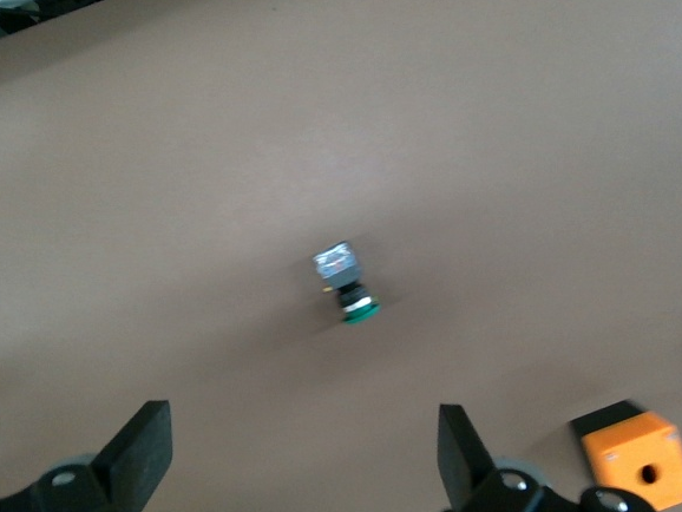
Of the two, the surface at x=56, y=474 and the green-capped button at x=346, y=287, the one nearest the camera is the surface at x=56, y=474.
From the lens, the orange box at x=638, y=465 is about forty-four centimetres away.
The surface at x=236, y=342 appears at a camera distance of forty-eight centimetres.
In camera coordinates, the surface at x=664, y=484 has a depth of forty-four centimetres.
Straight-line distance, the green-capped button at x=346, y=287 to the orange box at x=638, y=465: thirty-three centimetres.
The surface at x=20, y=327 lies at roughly forty-seven centimetres from the camera.
